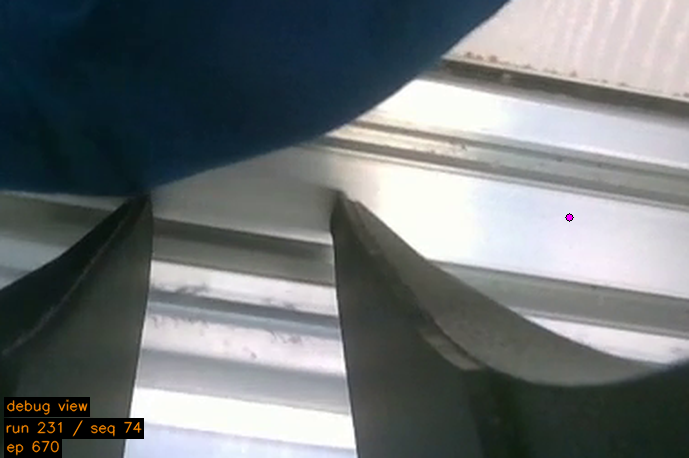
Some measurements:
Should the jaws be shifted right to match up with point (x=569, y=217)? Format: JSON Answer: {"result": true}
